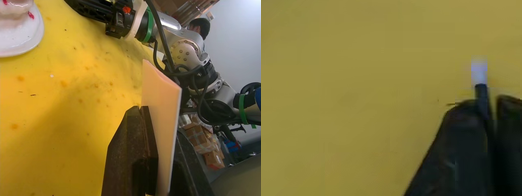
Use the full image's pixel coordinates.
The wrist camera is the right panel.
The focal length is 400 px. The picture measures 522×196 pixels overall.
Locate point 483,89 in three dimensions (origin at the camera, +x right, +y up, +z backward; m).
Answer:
(0.024, 0.002, -0.106)

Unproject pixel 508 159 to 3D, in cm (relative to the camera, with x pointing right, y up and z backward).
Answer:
(2.2, -1.2, -7.3)

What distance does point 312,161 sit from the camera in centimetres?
10.3

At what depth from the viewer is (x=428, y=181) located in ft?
0.234

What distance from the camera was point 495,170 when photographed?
0.079m

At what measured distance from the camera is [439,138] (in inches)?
3.15

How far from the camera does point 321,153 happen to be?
10.4 cm

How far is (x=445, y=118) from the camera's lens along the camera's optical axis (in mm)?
87

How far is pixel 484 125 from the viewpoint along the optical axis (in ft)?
0.269

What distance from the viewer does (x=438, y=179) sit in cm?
7.0
